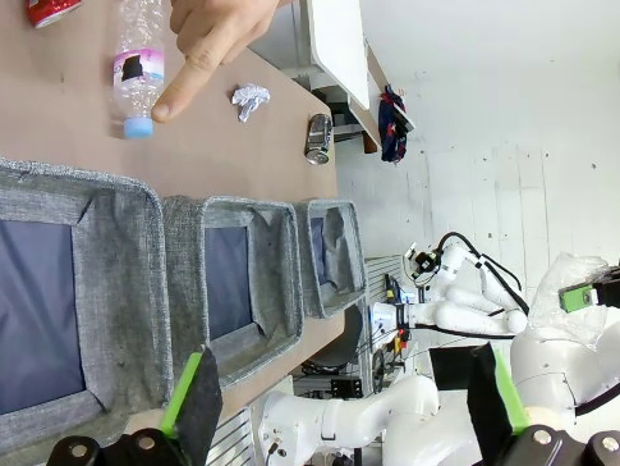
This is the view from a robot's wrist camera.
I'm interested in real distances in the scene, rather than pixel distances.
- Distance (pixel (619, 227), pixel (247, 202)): 375.2 centimeters
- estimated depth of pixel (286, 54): 166.4 centimeters
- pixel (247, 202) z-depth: 58.8 centimeters
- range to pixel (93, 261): 42.2 centimeters
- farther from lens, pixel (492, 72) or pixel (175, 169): pixel (492, 72)
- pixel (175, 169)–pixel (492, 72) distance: 374.9 centimeters
